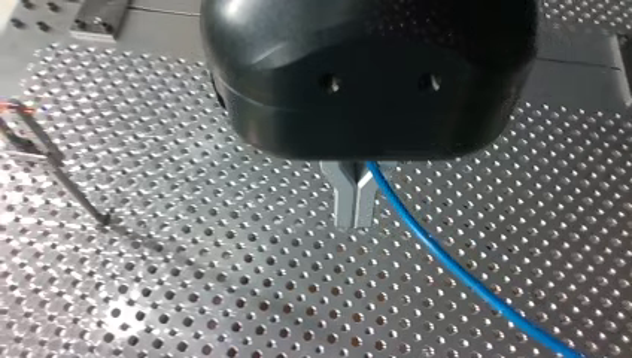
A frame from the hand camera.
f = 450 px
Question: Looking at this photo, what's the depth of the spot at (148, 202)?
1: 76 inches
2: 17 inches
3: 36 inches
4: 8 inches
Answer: 2

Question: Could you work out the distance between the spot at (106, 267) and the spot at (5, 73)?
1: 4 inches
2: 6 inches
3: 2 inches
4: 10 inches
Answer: 4

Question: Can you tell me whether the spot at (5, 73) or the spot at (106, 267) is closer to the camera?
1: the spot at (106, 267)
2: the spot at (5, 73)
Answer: 1

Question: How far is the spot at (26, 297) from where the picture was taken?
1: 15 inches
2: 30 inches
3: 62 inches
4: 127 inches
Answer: 1

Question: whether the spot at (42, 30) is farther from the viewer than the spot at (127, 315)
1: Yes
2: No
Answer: 1

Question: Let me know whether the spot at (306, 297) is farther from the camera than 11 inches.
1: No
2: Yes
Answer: 2

